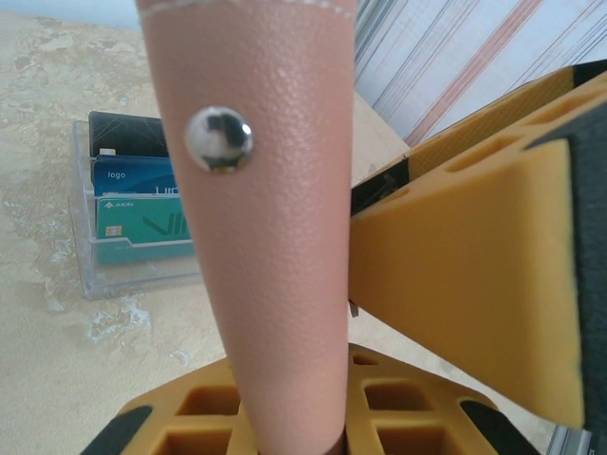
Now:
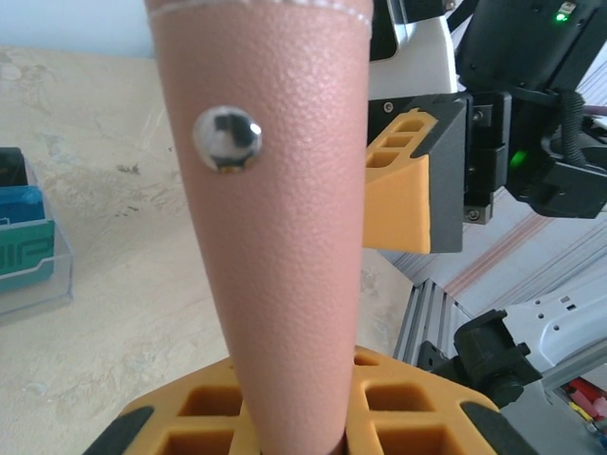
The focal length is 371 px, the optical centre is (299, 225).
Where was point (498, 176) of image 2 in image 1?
moved
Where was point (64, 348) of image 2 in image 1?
[209, 323]
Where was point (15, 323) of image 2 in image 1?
[172, 289]
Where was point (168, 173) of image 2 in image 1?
hidden
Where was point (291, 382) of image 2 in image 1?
moved
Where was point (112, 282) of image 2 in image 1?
hidden
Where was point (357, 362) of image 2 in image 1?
on the gripper
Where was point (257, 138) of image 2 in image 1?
moved
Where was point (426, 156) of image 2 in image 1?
moved
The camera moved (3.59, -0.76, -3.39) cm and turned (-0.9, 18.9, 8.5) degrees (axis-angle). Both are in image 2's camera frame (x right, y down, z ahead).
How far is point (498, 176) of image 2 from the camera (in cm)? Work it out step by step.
Match in image 1: it moved, so can't triangulate
Depth by eye ≈ 16.2 cm
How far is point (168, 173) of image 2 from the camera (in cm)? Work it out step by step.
Match in image 1: hidden, so can't triangulate
Depth by eye ≈ 52.5 cm
